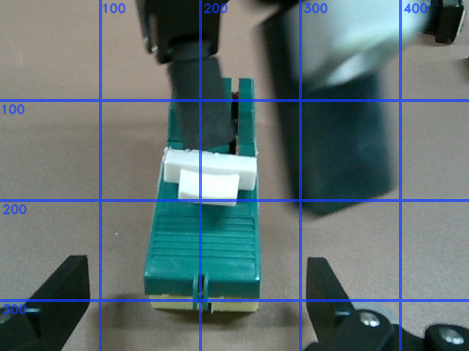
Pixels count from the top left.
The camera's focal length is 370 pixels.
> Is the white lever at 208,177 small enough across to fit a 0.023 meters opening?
yes
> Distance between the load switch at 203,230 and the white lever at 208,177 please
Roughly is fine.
approx. 0.02 meters
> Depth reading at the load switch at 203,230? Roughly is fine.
approx. 0.14 meters
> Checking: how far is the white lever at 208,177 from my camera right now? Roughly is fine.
approx. 0.14 meters
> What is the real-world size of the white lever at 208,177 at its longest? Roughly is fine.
approx. 0.02 meters
